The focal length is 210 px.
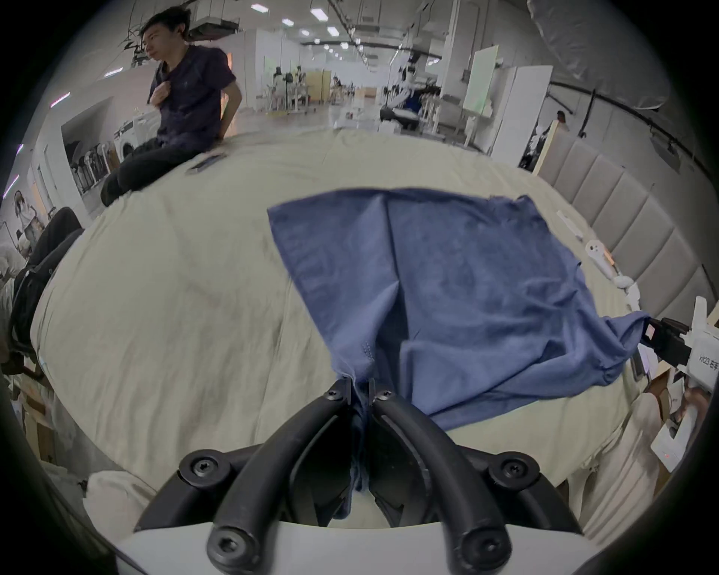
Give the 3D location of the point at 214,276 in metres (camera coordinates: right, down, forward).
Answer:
(-0.168, -0.014, 0.210)

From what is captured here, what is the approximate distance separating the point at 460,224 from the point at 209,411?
15.20 inches

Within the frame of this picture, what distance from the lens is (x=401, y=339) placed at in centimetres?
18.3

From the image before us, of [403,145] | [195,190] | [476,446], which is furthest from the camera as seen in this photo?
[403,145]

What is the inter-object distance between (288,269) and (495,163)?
993mm

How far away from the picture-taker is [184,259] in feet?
0.730

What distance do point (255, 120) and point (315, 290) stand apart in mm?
5564

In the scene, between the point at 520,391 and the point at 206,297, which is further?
the point at 206,297

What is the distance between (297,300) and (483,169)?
77.4cm

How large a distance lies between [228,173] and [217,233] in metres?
0.265

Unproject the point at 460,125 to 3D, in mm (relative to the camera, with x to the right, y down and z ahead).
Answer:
(2328, -3767, 3613)

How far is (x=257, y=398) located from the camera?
14.2cm

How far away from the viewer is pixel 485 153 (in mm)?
2654

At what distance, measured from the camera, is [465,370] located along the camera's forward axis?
0.165 meters

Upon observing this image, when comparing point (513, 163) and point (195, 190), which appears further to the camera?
point (513, 163)

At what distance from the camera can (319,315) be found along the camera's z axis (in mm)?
191

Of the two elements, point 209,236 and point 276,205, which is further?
point 276,205

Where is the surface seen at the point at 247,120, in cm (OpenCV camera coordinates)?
(-263.9, -394.8, 351.5)

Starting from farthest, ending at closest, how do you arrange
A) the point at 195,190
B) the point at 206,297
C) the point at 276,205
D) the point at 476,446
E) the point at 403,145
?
the point at 403,145 → the point at 195,190 → the point at 276,205 → the point at 206,297 → the point at 476,446

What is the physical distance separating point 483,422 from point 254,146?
2.742 ft

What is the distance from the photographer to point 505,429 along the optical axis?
0.131 meters

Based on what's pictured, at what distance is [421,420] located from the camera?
0.068 meters

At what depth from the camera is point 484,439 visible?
0.418ft
